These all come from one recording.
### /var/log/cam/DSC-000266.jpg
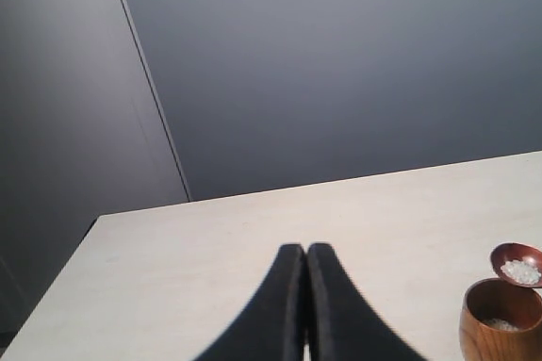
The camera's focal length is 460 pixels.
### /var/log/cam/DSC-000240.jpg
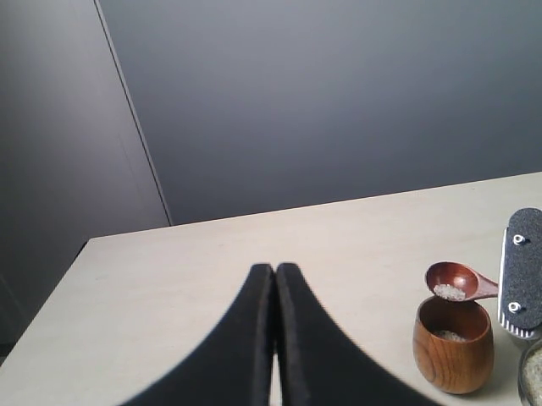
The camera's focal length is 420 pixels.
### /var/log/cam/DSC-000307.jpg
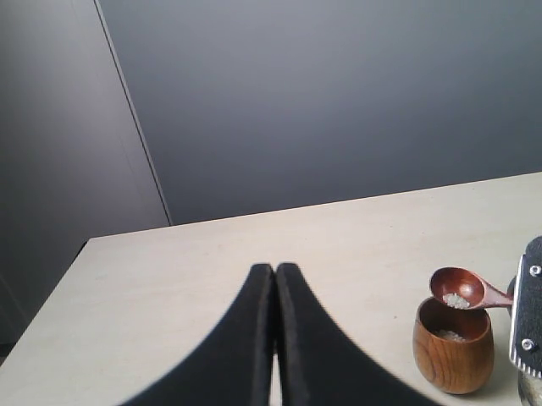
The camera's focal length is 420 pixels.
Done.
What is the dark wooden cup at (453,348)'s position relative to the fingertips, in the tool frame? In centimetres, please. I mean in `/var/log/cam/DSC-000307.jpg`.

The end effector reaches the dark wooden cup at (453,348) with its fingertips after moving 16.5 centimetres to the right, 20.1 centimetres down and 20.4 centimetres forward.

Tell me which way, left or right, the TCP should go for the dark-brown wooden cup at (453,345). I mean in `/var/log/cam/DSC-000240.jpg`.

Relative to the end effector, the dark-brown wooden cup at (453,345) falls on the right.

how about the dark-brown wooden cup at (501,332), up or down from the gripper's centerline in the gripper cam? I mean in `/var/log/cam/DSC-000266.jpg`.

In the gripper's camera frame, the direction toward the dark-brown wooden cup at (501,332) is down.

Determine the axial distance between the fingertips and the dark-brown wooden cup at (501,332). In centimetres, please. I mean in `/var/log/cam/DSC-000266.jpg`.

The approach depth from the fingertips to the dark-brown wooden cup at (501,332) is about 20.5 centimetres.

